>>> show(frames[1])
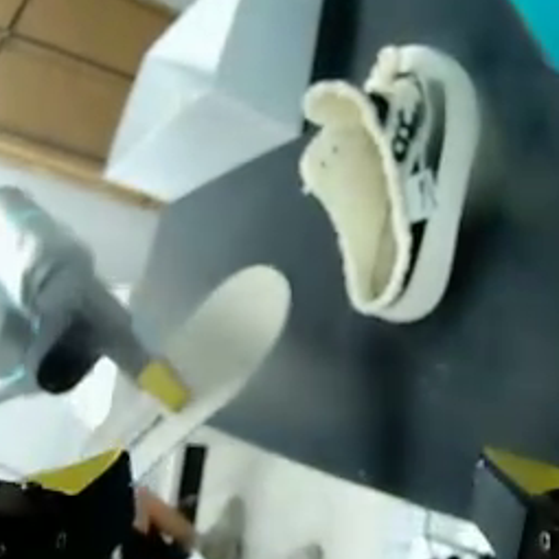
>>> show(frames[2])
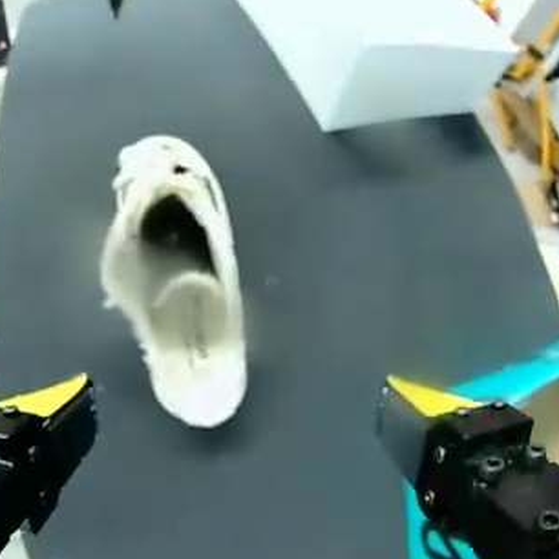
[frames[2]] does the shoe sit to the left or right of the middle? Left.
